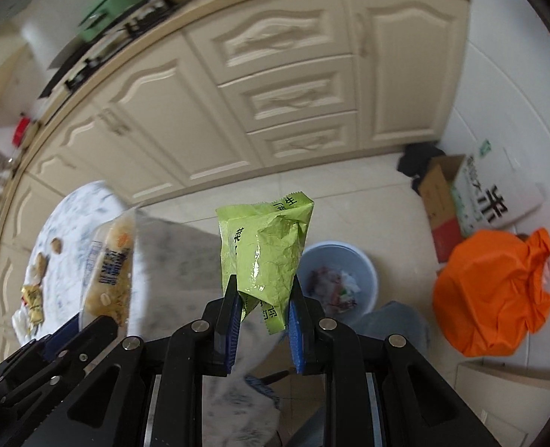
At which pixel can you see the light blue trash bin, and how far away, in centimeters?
[341, 276], 73.3 cm

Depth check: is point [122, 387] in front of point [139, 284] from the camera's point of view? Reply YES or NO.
YES

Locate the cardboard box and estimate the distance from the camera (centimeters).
[441, 200], 62.7 cm

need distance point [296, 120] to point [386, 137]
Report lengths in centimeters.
37.5 cm

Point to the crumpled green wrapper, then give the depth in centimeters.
[266, 253], 9.5 cm

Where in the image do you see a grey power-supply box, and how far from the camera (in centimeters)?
Not visible

